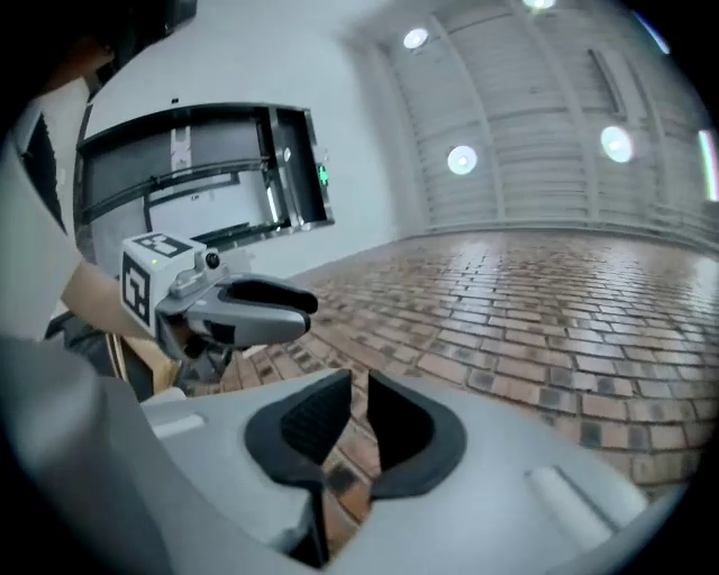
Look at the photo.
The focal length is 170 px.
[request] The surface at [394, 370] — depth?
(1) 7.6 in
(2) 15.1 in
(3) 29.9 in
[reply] (2) 15.1 in
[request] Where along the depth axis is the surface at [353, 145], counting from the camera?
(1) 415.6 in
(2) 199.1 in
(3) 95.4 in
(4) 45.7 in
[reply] (3) 95.4 in
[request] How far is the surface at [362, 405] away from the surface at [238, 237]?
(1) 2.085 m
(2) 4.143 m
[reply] (1) 2.085 m
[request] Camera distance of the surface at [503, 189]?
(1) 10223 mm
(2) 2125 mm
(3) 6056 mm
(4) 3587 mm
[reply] (2) 2125 mm
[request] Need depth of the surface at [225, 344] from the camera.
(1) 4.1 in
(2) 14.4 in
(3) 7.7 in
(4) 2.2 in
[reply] (1) 4.1 in
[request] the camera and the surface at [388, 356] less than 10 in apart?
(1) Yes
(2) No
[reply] (2) No
